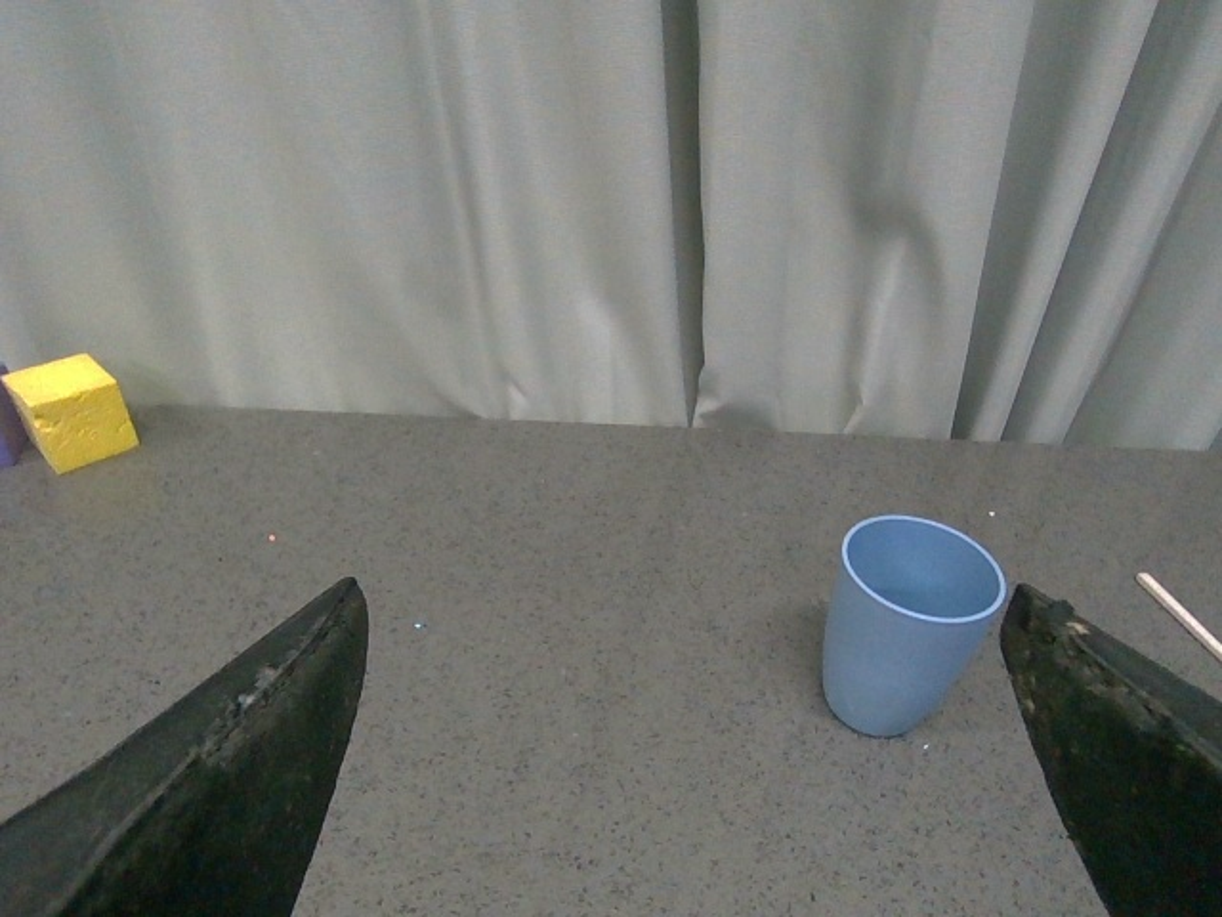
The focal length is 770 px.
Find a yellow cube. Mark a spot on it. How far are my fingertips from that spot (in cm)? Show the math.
Where the fingertips would meet: pixel (687, 608), depth ≈ 10.2 cm
Yellow cube: pixel (71, 409), depth ≈ 55.6 cm
Forward = object depth − fingertip depth = 55.6 − 10.2 = 45.4 cm
Right of the fingertips ≈ -40.7 cm
Down from the fingertips ≈ -6.2 cm
Distance = √(forward² + right² + down²) = √(45.4² + (-40.7)² + (-6.2)²) = 61.3 cm
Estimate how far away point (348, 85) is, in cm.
51.3
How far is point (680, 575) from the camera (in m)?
0.51
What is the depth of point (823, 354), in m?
0.64
